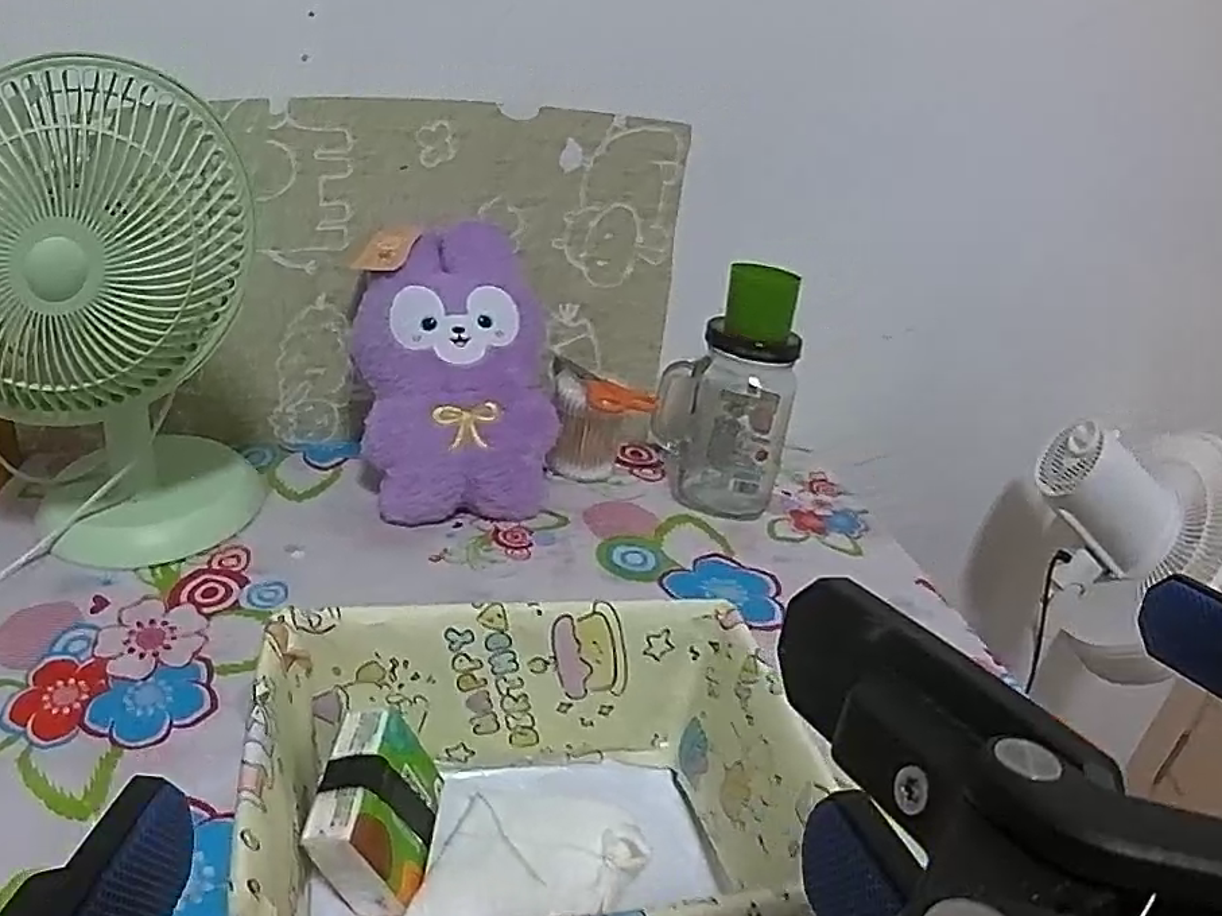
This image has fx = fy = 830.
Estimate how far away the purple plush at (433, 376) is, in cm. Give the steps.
Actual size: about 12.2 cm
Edge pixels: (367, 383), (540, 365)
Apparent size = sqrt((540 - 367)^2 + (383 - 365)^2) = 174 px
Depth = focal length * actual size / apparent size = 830 * 12.2 / 174 = 58.2 cm
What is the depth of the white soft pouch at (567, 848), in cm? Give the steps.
Actual size: about 8.5 cm
Edge pixels: (429, 861), (646, 842)
Apparent size = sqrt((646 - 429)^2 + (861 - 842)^2) = 218 px
Depth = focal length * actual size / apparent size = 830 * 8.5 / 218 = 32.4 cm
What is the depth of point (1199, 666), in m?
0.12
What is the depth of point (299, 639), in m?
0.32
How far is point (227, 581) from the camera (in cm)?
50.2
